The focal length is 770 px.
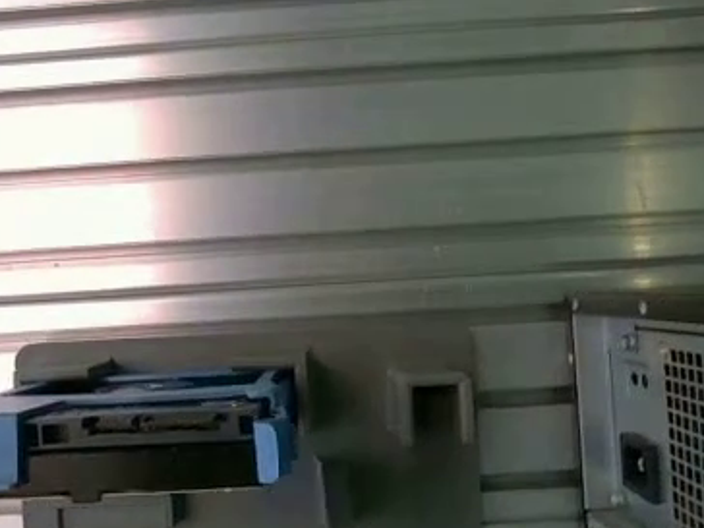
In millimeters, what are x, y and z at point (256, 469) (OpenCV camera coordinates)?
(-27, 57, 210)

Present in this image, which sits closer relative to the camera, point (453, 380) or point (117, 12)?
point (453, 380)

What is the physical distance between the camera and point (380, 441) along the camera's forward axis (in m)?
0.360

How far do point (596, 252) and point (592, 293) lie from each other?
1.06 inches

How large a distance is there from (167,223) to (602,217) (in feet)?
0.683

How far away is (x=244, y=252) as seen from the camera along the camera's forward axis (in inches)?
14.41

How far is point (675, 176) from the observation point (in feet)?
1.247

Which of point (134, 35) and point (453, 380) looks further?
point (134, 35)

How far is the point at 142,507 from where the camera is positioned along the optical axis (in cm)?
34.1

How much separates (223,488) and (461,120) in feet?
0.748

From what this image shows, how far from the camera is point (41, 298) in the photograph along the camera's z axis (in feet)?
1.178

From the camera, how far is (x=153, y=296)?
36.2 centimetres

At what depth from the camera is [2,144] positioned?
361 mm

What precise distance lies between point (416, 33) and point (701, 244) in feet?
0.554

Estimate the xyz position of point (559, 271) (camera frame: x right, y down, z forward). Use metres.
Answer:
(0.098, 0.004, 0.375)

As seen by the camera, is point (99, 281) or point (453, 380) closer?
point (453, 380)

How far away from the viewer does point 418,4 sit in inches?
14.76

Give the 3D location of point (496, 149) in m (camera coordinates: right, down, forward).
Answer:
(0.068, -0.054, 0.375)

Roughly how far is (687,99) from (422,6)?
5.27 inches

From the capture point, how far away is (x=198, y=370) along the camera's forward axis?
1.152ft

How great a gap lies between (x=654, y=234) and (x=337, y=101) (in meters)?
0.164
